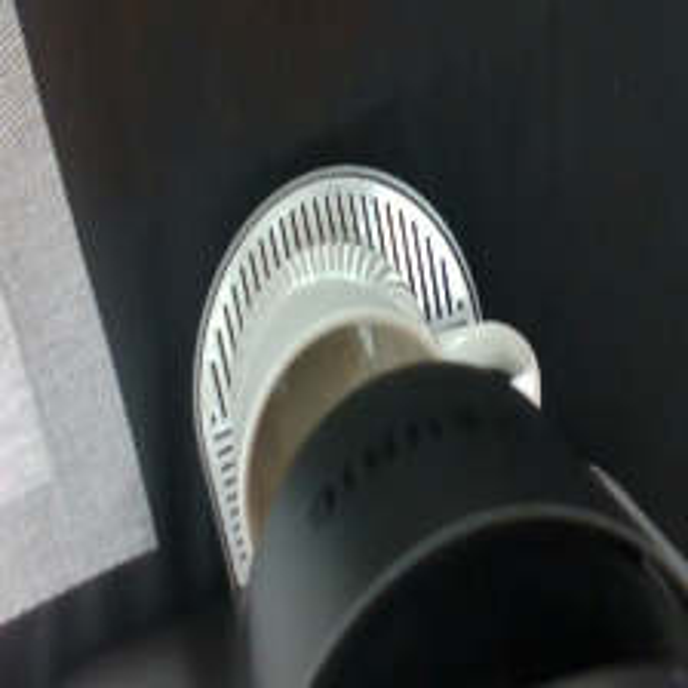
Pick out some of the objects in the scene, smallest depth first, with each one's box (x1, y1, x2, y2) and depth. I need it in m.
black Keurig coffee maker: [197, 169, 688, 688]; 0.160 m
white mug: [233, 246, 541, 553]; 0.284 m
gray placemat: [0, 0, 157, 624]; 0.395 m

